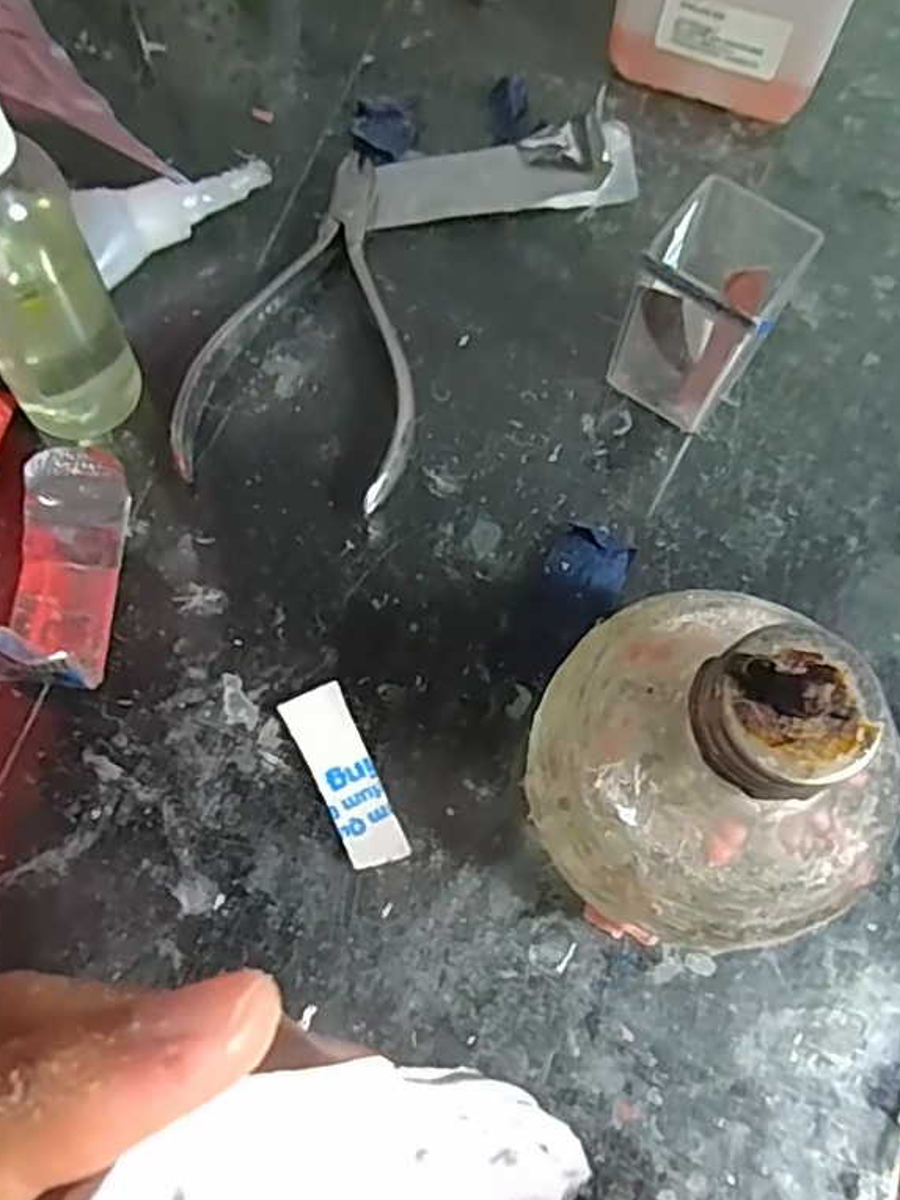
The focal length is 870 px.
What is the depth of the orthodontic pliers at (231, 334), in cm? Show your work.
Edge pixels: (363, 156), (363, 512)
True size parallel to the image plane ≈ 10.6 cm
Size in the image = 512 - 156 = 356 px
Distance from the camera = focal length × true size / size in the image = 870 × 10.6 / 356 = 25.9 cm
